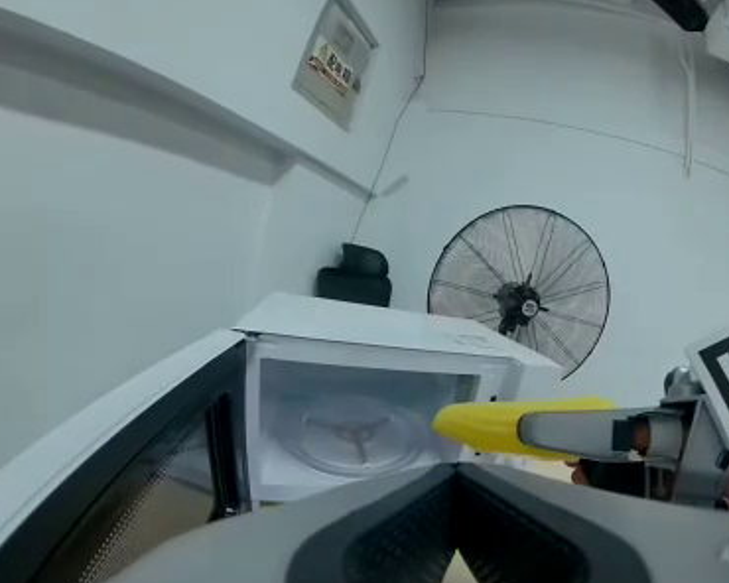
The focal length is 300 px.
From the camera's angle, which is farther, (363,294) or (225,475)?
(363,294)

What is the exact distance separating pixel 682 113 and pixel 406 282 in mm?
2043

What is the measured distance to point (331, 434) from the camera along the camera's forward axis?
48.9cm

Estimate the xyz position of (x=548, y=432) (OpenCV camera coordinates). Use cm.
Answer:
(11.6, 9.2, 15.5)

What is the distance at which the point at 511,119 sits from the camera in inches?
59.37

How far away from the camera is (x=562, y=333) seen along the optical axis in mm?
1031

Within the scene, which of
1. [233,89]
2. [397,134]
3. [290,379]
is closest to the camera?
[290,379]

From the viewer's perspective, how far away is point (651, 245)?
44.60 inches

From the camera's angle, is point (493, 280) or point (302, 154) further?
point (302, 154)

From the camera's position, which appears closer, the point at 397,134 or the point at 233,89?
the point at 233,89

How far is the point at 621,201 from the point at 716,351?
1.718m

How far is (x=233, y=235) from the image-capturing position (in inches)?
48.36

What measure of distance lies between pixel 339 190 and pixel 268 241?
18.99 inches

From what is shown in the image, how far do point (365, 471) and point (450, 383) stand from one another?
19.4 cm

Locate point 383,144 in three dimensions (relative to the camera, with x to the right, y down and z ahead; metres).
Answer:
(0.083, -0.885, 1.739)

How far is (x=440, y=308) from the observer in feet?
3.731

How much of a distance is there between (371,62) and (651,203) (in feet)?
5.621

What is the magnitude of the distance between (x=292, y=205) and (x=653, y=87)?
85.73 inches

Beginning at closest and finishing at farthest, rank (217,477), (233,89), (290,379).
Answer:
1. (217,477)
2. (290,379)
3. (233,89)

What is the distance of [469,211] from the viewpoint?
1.614 meters

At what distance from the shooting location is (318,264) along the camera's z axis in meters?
1.573

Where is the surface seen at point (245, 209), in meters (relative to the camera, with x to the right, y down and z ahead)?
(-0.498, -0.337, 1.245)

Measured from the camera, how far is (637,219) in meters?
1.171
